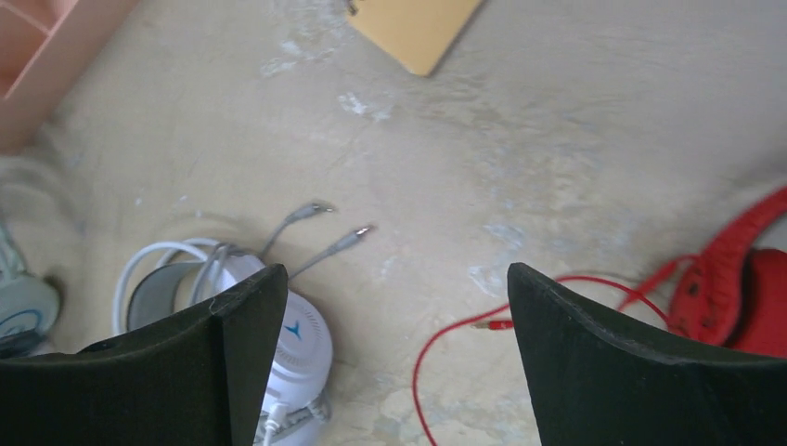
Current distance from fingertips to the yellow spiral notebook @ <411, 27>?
Approximately 21.8 centimeters
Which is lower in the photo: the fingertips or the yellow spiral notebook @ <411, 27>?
The fingertips
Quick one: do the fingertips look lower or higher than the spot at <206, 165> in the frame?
Lower
